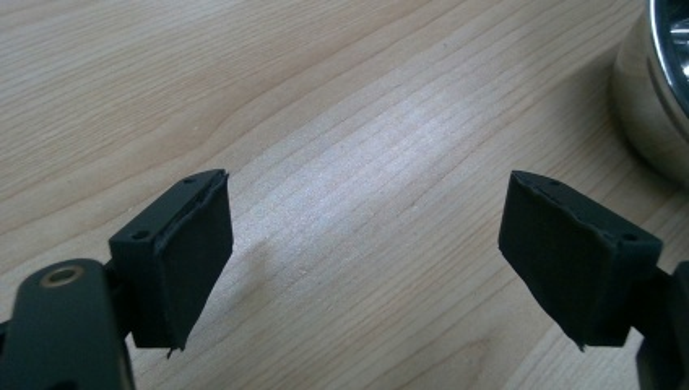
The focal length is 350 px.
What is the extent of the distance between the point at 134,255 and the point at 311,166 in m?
0.085

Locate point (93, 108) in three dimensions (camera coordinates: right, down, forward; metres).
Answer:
(-0.103, -0.036, 0.143)

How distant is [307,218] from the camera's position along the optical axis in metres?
0.135

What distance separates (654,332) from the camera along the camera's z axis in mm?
63

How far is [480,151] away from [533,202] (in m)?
0.067

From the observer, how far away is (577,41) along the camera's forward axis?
0.180 meters

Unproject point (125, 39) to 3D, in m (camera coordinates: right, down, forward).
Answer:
(-0.097, -0.069, 0.156)

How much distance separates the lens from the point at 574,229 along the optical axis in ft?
0.247

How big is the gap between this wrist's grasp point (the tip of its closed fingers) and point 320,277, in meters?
0.037

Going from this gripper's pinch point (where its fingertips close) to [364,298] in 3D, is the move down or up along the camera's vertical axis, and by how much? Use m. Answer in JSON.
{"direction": "down", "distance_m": 0.035}

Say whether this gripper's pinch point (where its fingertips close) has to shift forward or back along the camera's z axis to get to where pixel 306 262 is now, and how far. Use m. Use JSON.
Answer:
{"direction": "forward", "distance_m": 0.018}

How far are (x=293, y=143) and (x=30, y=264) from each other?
101 millimetres

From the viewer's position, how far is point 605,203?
0.149 metres

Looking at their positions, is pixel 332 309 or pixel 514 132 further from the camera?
pixel 514 132

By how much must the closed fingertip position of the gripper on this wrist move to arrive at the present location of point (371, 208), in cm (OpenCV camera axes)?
(0.1, 0.3, 2.7)

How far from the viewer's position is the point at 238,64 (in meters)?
0.156

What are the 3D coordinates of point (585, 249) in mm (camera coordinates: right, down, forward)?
(50, 11, 72)

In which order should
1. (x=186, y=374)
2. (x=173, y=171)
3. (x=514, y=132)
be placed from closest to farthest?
(x=186, y=374)
(x=173, y=171)
(x=514, y=132)

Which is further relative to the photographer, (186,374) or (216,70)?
(216,70)

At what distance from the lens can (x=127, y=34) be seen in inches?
6.16

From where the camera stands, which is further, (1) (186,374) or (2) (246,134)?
(2) (246,134)

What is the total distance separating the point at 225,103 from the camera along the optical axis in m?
0.149

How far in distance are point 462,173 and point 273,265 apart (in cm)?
8.5

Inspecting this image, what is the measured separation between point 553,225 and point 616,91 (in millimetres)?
121

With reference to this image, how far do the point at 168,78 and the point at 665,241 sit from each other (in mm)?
220

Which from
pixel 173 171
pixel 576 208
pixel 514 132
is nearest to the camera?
pixel 576 208

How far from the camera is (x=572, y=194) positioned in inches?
3.32
